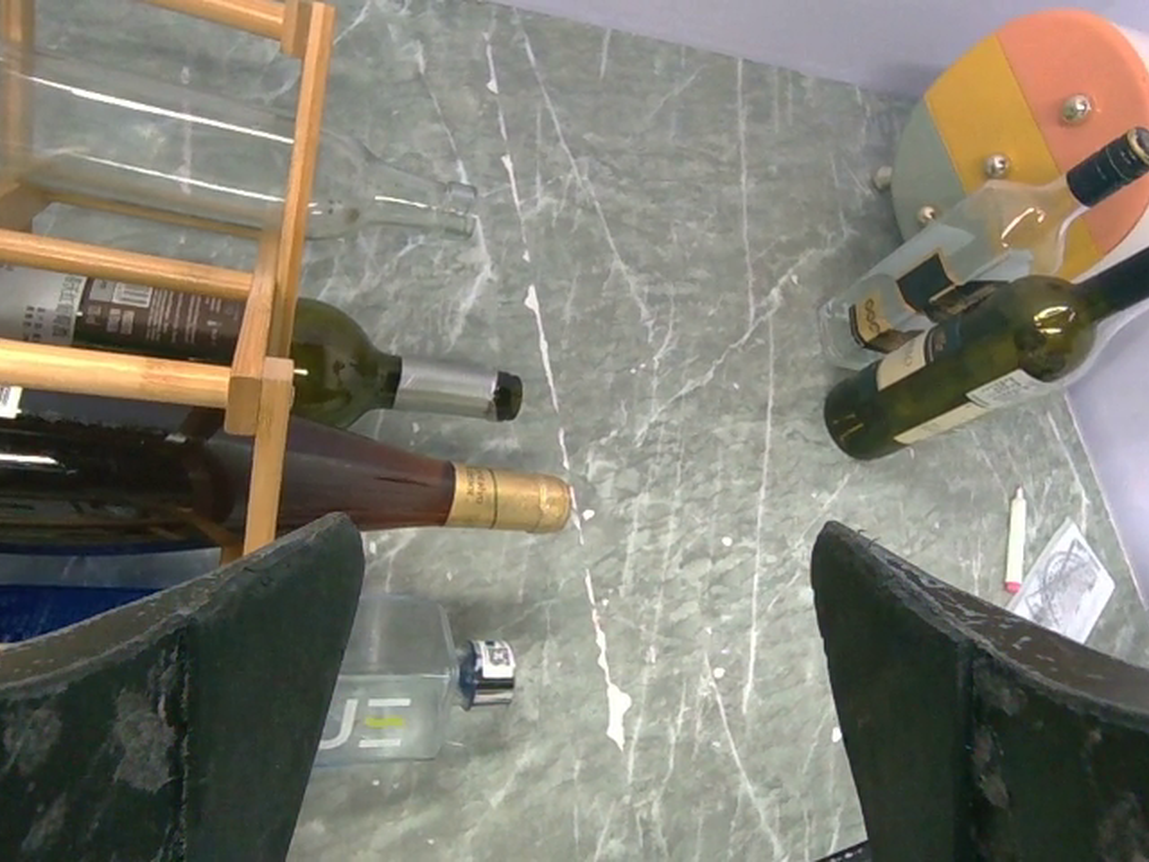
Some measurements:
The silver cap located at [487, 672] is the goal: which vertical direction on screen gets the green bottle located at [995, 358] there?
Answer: Down
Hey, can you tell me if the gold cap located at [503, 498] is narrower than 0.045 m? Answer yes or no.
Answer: Yes
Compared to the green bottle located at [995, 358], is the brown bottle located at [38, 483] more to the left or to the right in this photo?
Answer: Left
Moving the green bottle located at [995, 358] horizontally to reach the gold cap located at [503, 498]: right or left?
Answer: Left
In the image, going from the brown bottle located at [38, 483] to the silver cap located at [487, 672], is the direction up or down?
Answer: Down
